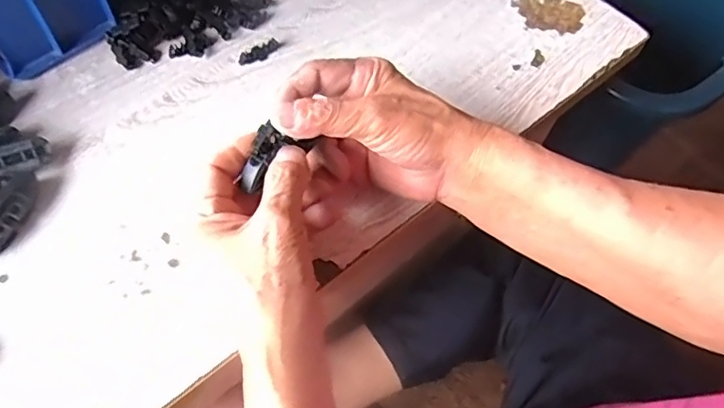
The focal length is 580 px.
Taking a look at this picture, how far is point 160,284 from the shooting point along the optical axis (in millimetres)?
383

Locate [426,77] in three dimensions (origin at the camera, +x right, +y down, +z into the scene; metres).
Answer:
(0.051, -0.101, 0.472)

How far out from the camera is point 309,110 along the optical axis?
0.344 meters

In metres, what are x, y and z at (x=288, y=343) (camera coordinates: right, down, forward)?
(-0.038, 0.072, 0.298)

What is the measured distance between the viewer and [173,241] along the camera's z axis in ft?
1.300

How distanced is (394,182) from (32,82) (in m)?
0.303

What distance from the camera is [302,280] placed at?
307 millimetres

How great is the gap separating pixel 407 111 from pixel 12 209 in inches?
10.70

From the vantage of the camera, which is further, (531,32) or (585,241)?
(531,32)

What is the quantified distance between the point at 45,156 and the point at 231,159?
0.528 ft

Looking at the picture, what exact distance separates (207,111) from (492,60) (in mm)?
233

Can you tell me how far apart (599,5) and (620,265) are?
26.8 centimetres

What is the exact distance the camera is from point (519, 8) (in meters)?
0.511

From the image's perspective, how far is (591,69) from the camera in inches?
19.02

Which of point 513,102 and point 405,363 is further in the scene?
point 405,363

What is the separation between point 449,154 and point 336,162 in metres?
0.075

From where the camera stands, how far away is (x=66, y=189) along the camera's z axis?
41.0 centimetres

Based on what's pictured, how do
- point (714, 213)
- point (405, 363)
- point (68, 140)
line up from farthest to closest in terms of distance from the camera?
point (405, 363) → point (68, 140) → point (714, 213)

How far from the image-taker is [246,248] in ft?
1.008

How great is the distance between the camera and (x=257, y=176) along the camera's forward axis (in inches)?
13.98

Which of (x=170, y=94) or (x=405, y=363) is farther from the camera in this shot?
(x=405, y=363)

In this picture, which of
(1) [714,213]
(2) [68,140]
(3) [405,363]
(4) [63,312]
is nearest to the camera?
(1) [714,213]

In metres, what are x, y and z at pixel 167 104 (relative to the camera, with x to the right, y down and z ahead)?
(-0.153, -0.078, 0.452)
